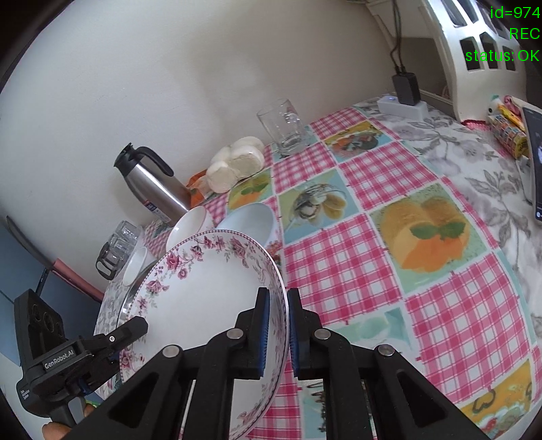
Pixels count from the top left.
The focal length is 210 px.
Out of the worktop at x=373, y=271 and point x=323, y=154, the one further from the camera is point x=323, y=154.
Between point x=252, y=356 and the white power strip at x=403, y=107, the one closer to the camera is point x=252, y=356.
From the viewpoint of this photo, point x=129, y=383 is 4.4 cm away.
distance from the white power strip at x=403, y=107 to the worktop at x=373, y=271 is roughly 35.6 cm
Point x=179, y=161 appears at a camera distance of 60.4 cm.
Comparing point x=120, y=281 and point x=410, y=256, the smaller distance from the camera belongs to point x=410, y=256.
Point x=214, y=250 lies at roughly 18.5 cm from the camera.
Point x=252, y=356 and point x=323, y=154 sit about 38.3 cm from each other.
